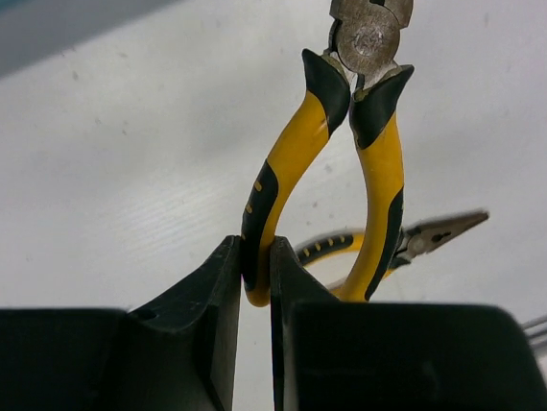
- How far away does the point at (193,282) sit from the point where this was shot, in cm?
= 9.5
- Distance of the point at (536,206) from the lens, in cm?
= 30.2
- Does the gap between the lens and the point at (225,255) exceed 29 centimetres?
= no
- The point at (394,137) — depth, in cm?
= 11.8
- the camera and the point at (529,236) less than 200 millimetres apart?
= no
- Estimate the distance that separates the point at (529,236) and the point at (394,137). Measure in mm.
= 264
